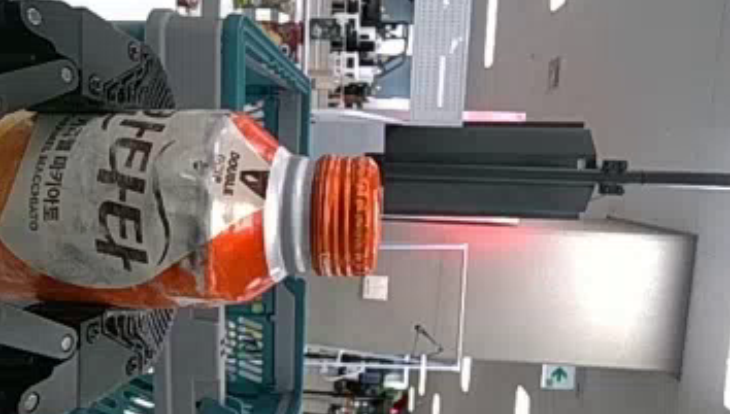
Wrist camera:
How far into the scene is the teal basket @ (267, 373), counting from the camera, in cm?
60.8
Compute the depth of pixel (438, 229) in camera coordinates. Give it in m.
2.301
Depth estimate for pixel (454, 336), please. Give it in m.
2.331
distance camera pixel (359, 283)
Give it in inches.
92.0
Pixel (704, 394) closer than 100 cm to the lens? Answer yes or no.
no
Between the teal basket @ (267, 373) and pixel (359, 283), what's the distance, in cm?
174.1
